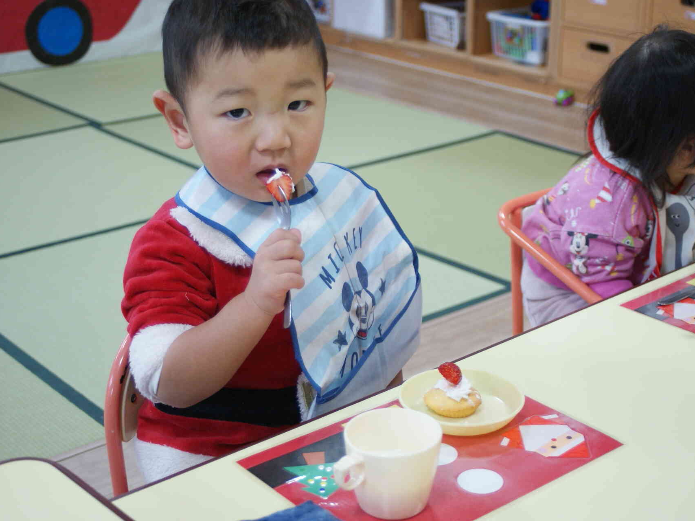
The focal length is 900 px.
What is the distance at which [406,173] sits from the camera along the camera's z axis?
2.96 m

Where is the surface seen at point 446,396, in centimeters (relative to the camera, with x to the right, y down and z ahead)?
(8, 12, 77)

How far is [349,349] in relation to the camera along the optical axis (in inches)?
40.6

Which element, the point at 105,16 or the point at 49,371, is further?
the point at 105,16

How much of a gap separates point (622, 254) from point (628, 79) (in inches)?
9.7

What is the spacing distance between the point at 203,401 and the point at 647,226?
0.70 meters

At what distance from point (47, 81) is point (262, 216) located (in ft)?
11.9

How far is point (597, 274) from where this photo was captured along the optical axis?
50.5 inches

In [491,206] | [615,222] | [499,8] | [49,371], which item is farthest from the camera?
[499,8]

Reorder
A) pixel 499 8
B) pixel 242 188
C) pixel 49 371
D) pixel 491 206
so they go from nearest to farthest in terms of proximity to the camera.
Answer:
pixel 242 188
pixel 49 371
pixel 491 206
pixel 499 8

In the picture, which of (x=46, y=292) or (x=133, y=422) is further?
(x=46, y=292)

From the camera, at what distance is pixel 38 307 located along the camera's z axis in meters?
2.10

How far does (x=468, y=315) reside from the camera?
2049mm

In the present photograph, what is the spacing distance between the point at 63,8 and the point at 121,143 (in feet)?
5.07

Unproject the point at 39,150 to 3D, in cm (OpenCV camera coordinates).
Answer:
(-110, -39, 325)

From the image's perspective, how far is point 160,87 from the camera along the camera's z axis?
403 centimetres

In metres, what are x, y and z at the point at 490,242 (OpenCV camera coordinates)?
(0.39, -0.05, 2.43)

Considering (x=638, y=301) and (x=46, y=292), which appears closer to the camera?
(x=638, y=301)

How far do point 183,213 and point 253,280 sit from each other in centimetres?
17

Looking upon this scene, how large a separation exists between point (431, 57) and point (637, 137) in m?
3.25

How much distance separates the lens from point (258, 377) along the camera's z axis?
1012 millimetres

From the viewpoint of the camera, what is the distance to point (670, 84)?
124 cm

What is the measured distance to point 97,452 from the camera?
159 centimetres
